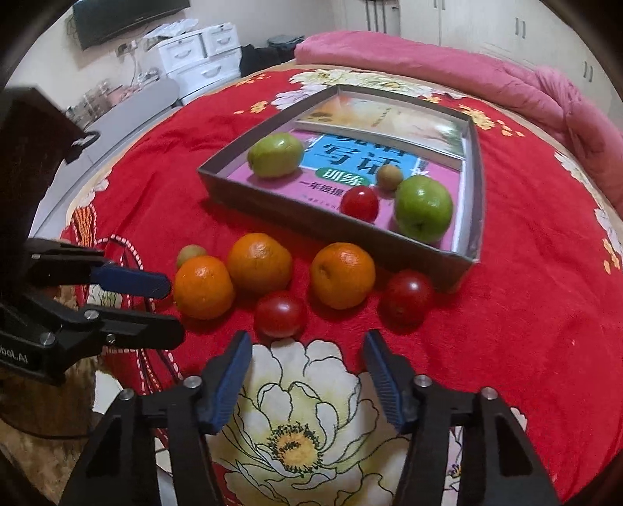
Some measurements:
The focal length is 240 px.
**Question:** As seen in the photo, which lies farther from the camera: the spot at [280, 96] or the spot at [459, 337]? Reply in plain English.
**Answer:** The spot at [280, 96] sits farther back.

**Question:** what is the distance from camera to the spot at [451, 236] minus the distance to the spot at [248, 354]
No need to be exact. Reply in plain English.
**Answer:** The spot at [451, 236] is 0.04 meters farther back.

**Question:** What's the depth to the spot at [331, 180]? No need to be exact. Reply in plain English.
**Answer:** Maybe 0.20 meters.

**Question:** distance from camera to the spot at [221, 279]? No need to be exact. Reply in plain English.
**Answer:** Its depth is about 0.14 meters.

